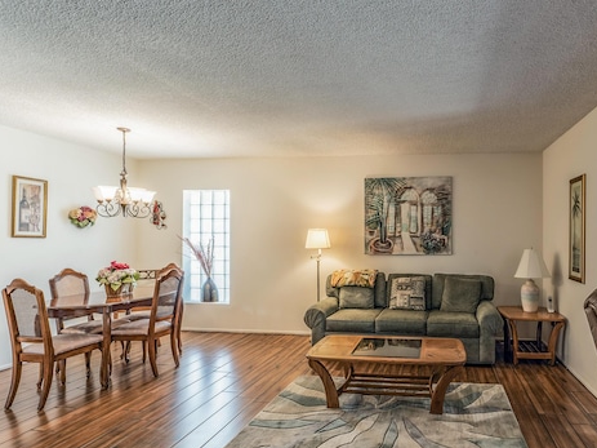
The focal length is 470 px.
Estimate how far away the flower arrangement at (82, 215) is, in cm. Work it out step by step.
Endpoints: (67, 216), (97, 216)
True size ≈ 36.3 cm
Size in the image = 97 - 67 = 30 px
Depth = focal length · true size / size in the image = 470 · 36.3 / 30 = 568.7 cm
